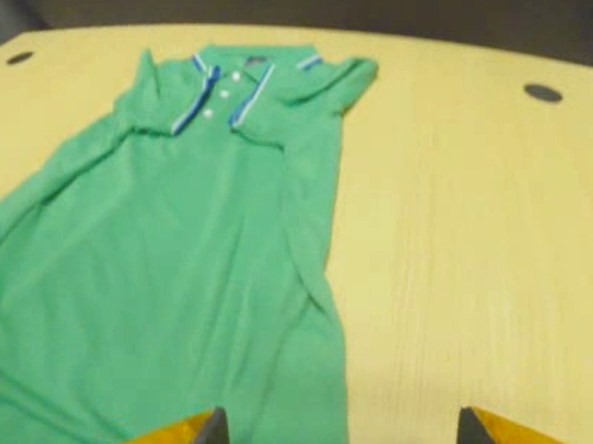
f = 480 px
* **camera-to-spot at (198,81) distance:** 52 cm
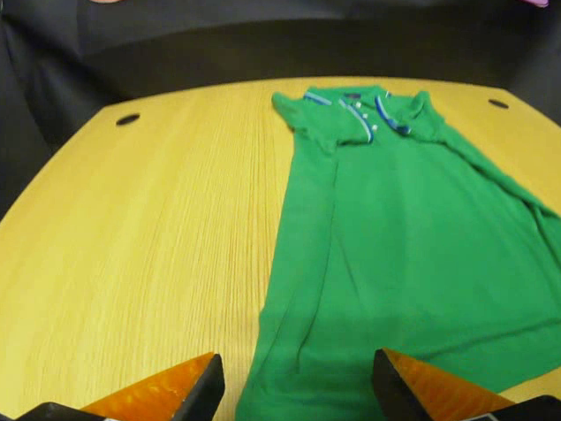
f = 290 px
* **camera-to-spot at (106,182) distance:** 37 cm
